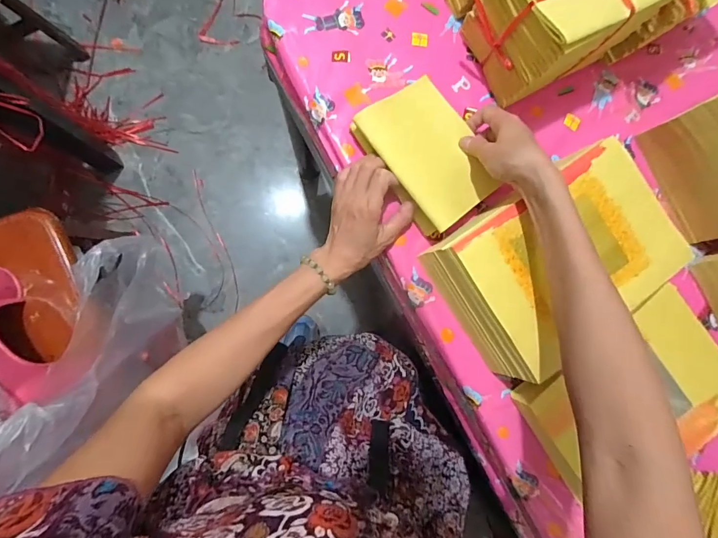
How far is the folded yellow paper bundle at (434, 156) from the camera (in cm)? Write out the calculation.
Opposite edges: (387, 97), (469, 212)
True size ≈ 16.4 cm
Apparent size = √((469 − 387)² + (212 − 97)²) = 141 px
Focal length ≈ 390 px
Depth = focal length × true size ÷ apparent size = 390 × 16.4 ÷ 141 = 45.4 cm
